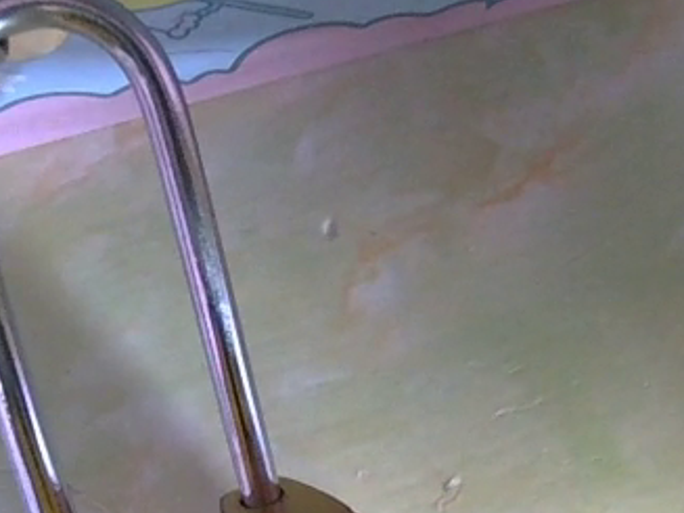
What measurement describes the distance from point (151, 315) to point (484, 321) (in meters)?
0.04

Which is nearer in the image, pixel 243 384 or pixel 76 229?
pixel 243 384

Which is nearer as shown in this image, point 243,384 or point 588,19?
point 243,384

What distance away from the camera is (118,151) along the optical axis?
0.369 ft

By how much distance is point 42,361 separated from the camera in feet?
0.36

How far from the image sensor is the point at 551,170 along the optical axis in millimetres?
103

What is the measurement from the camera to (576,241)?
0.10 meters

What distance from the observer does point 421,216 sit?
4.12 inches

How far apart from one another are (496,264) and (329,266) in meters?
0.02

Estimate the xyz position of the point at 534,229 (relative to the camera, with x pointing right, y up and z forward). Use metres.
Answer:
(0.024, 0.003, 0.102)

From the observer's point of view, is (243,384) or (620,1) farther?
(620,1)

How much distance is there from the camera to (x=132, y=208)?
111 millimetres

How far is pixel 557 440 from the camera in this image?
3.84 inches

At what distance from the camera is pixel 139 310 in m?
0.11

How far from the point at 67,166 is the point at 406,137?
0.05 metres

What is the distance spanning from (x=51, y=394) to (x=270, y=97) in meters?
0.05

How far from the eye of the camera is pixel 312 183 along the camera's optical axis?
10.8 centimetres

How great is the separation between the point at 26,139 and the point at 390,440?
0.210ft

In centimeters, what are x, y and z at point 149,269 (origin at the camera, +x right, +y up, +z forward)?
(-2.6, -0.2, 10.9)

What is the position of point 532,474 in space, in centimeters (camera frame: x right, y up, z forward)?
(2.3, -2.6, 9.7)

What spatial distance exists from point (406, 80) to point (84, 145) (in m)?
0.04
